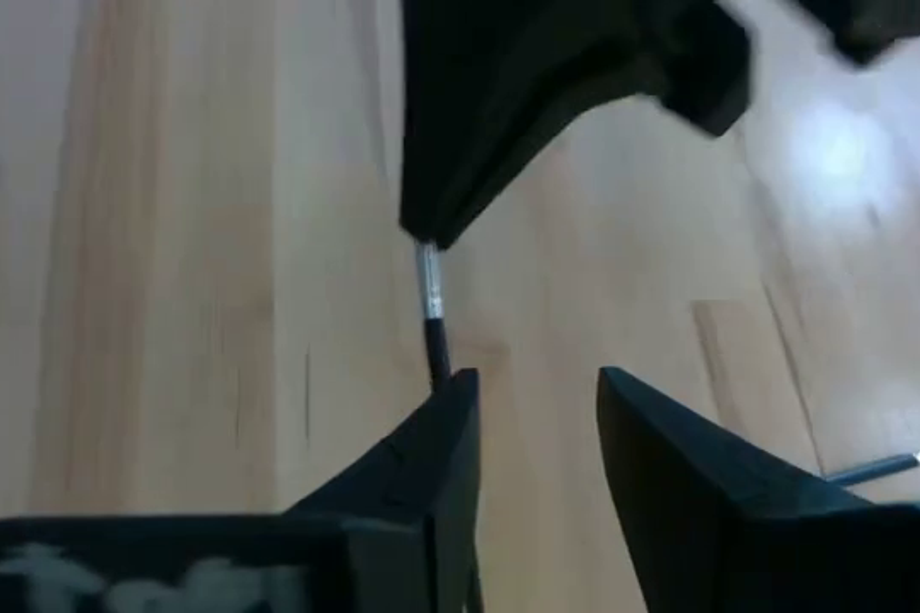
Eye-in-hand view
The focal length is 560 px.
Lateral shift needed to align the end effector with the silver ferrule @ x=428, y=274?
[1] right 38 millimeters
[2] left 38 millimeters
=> 2
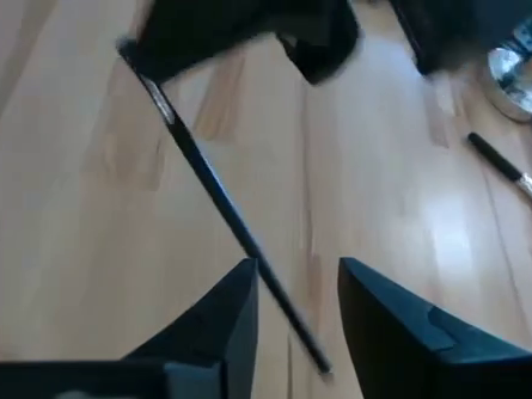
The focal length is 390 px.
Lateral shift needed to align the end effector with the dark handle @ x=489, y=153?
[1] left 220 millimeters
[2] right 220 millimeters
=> 2
